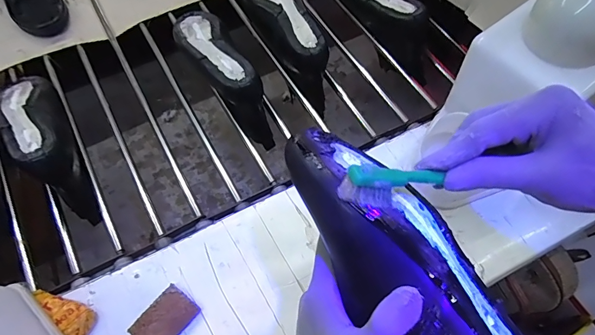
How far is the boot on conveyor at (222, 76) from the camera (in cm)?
63.4
